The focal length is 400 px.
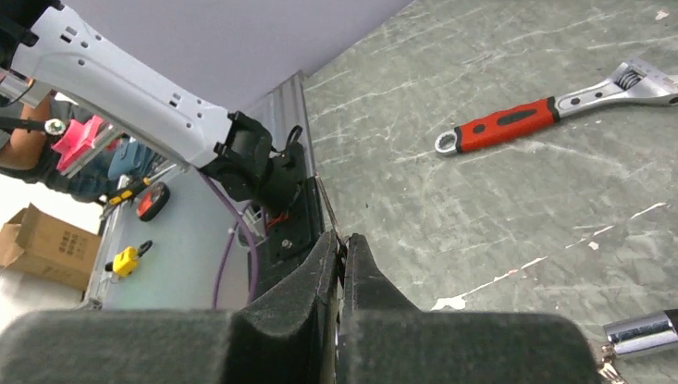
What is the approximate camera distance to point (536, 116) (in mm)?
399

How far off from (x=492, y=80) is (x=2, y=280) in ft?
9.51

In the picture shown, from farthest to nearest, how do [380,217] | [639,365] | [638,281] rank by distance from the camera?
[380,217] > [638,281] > [639,365]

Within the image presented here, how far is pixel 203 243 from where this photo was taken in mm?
670

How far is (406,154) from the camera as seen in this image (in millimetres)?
503

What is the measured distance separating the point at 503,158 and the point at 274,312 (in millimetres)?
390

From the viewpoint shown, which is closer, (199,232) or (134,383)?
(134,383)

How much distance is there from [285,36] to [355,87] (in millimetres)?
181

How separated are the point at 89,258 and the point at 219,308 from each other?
8.118 feet

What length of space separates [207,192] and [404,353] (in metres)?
0.76

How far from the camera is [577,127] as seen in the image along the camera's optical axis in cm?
38.1

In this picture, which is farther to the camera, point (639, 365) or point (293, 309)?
point (639, 365)

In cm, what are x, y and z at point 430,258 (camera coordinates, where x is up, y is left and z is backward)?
(-6.9, -9.5, -40.9)

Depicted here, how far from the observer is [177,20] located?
2.211 ft

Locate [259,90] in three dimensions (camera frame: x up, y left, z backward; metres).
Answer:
(0.198, 0.154, -0.792)

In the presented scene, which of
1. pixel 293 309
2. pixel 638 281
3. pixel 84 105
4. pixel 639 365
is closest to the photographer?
pixel 293 309

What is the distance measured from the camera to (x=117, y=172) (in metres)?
0.99

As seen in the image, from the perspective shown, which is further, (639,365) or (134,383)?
(639,365)

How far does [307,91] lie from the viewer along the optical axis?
727 mm

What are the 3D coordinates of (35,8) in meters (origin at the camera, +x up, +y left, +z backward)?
(0.164, 0.271, -0.371)

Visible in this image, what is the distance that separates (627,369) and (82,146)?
1.45m

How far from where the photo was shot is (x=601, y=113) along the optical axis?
1.225 feet

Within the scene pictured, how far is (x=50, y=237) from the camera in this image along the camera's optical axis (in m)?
2.47
